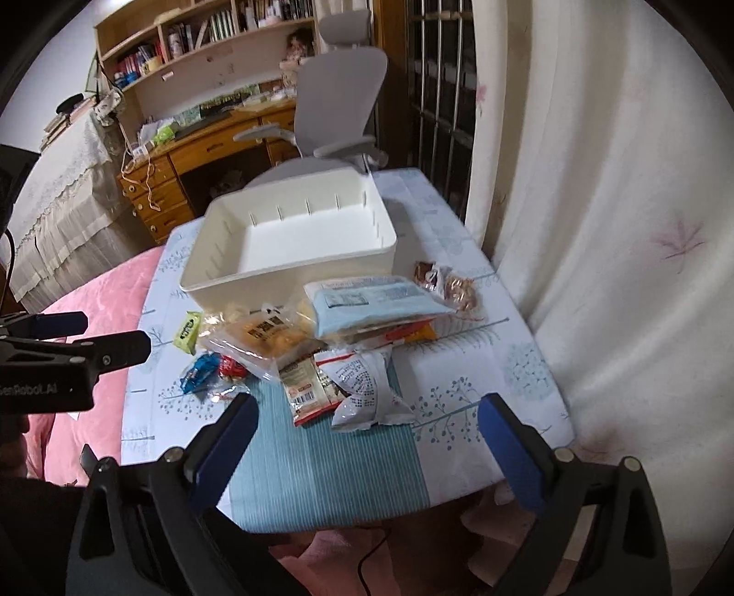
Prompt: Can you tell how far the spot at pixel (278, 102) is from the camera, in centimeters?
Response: Roughly 103.3 cm.

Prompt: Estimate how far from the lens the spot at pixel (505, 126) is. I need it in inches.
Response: Roughly 11.6 in.

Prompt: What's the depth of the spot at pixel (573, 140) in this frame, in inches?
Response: Roughly 7.3 in.

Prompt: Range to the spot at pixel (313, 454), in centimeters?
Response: Roughly 28.8 cm.

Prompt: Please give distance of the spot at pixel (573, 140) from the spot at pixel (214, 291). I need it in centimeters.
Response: Roughly 47.0 cm.

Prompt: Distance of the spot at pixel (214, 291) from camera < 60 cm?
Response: Yes.

